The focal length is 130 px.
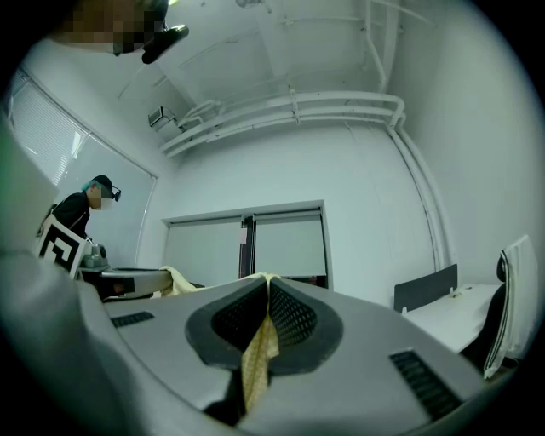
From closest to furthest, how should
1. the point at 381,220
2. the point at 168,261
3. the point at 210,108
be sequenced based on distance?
the point at 381,220 → the point at 210,108 → the point at 168,261

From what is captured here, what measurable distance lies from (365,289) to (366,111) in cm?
180.7

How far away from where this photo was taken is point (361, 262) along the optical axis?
86.0 centimetres

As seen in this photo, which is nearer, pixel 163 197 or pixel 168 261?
pixel 168 261

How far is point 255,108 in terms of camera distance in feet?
3.85

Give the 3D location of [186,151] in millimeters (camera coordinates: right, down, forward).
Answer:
(-1616, -1239, 2048)

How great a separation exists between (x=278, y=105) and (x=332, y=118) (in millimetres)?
656

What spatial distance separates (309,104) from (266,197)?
49.76 inches

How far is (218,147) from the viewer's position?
1.77 m

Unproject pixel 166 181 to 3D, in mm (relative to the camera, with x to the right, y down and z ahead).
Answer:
(-1684, -550, 1694)

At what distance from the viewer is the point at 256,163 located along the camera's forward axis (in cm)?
144.0

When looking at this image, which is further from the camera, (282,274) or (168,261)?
(168,261)

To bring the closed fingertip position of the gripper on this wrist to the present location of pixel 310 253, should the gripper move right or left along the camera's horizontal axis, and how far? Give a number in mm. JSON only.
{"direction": "right", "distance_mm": 368}

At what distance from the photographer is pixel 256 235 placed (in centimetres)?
134.0

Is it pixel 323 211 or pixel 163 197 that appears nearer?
pixel 323 211

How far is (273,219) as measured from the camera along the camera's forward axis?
1.35m

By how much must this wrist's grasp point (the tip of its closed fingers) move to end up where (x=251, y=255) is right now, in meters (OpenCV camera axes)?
(-0.198, 0.343, 1.167)

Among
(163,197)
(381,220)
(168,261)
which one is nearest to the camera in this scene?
(381,220)

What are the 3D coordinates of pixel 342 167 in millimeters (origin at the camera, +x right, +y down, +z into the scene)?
(712, -491, 1158)

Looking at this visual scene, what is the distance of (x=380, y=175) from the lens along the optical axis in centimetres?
103.1

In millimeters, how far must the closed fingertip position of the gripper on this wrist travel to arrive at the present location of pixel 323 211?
1153

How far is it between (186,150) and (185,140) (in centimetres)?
34.8

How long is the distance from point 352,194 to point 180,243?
2.08m

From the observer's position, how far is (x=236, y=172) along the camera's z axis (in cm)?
147.7

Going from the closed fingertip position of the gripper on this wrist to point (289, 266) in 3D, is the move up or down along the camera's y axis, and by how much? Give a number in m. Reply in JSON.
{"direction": "down", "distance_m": 0.426}

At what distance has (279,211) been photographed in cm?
132.8

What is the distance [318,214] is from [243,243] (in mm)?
819
